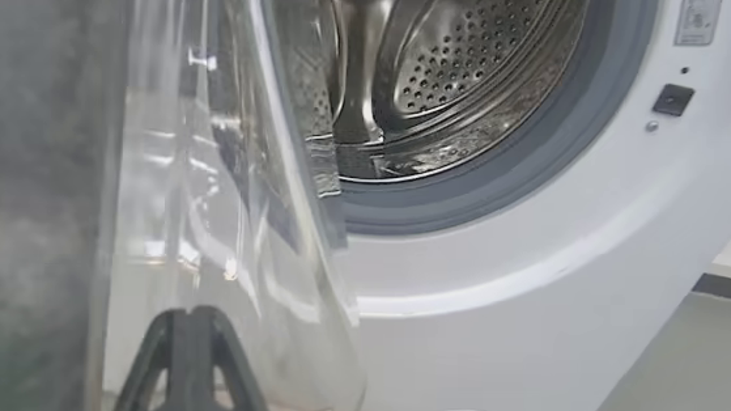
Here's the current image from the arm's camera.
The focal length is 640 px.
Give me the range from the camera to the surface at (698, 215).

58.8 centimetres.

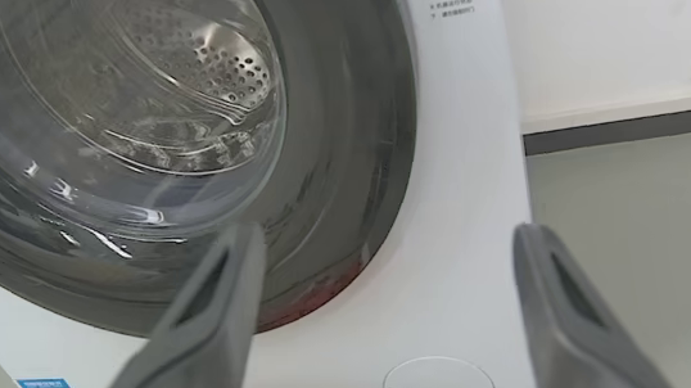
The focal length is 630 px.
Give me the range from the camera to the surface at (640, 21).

97.9 centimetres.

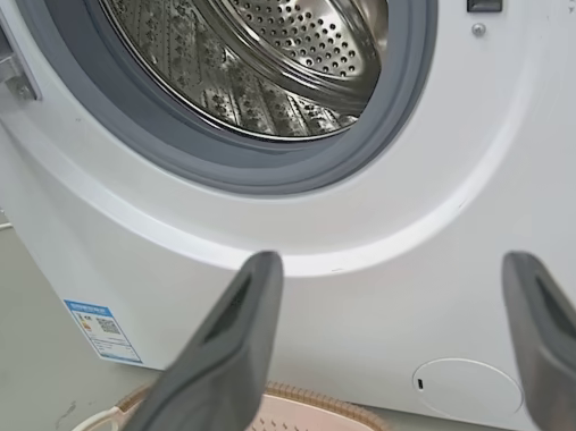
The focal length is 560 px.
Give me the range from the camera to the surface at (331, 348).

59.1 centimetres.

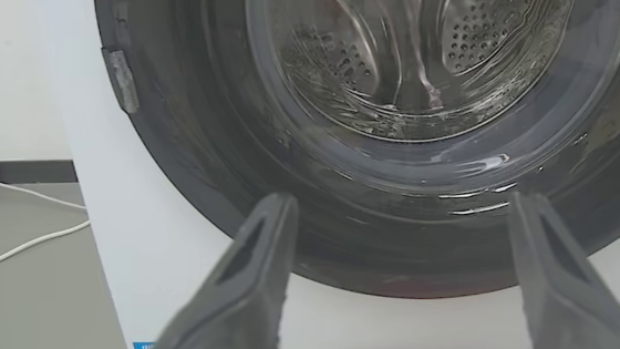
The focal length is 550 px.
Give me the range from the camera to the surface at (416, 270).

48.7 centimetres.

